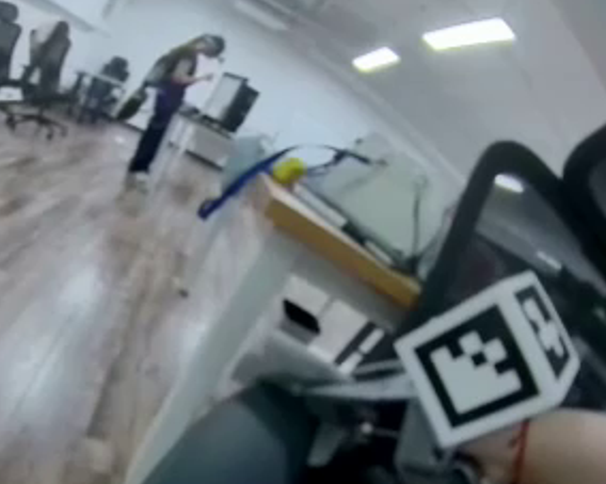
Q1. I want to know how far the surface at (351,395) is from the camera. In metres, please. Leave out the unit.
A1. 0.21

Q2. Say the depth of the surface at (340,224). In metres, please. Leave out the unit.
A2. 0.47

Q3. How far off is the surface at (210,128) from the surface at (218,82), in metres? Leave out the unit.
A3. 0.47

Q4. How far does the camera sit from the surface at (210,128), in metres? Leave out the unit.
A4. 2.82

Q5. What distance separates the surface at (3,146) from the surface at (176,348), in metres? Leave out the unit.
A5. 2.51

